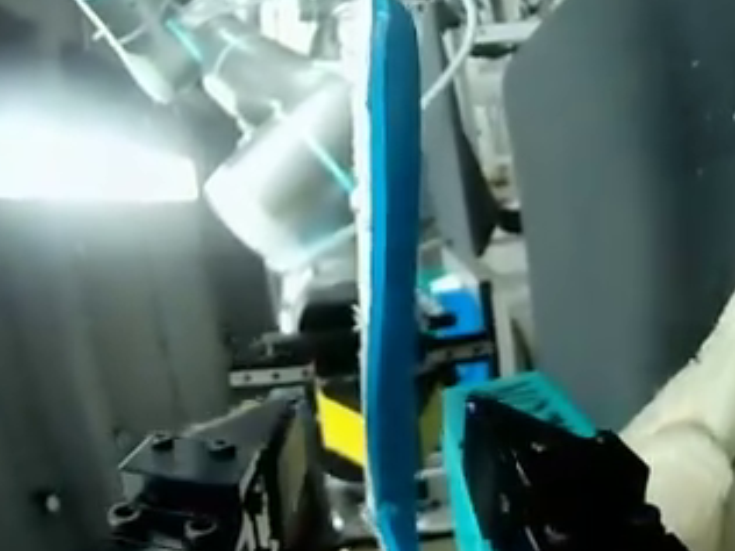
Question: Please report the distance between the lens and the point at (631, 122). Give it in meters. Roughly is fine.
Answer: 0.3 meters

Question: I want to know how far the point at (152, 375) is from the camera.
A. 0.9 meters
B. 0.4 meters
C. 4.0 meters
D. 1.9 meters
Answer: C.

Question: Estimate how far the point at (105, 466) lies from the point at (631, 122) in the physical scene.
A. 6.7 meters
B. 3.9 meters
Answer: B.

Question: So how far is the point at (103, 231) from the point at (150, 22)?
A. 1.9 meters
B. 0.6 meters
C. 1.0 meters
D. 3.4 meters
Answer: D.

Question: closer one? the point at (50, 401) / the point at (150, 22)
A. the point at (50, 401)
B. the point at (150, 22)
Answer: B.

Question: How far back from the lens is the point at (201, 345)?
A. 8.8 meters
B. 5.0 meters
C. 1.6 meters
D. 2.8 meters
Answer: B.

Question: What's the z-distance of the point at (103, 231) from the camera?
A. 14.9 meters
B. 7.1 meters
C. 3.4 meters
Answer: C.

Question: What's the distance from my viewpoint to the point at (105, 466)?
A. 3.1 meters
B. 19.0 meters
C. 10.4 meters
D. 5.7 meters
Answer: A.

